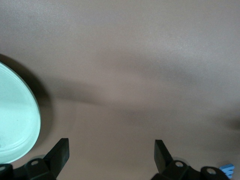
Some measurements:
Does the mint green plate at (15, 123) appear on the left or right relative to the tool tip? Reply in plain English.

To grasp the mint green plate at (15, 123), the jaws have to slide left.

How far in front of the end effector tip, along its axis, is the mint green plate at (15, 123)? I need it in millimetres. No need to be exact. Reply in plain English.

The forward distance from the fingertips along the approach axis to the mint green plate at (15, 123) is 89 millimeters.

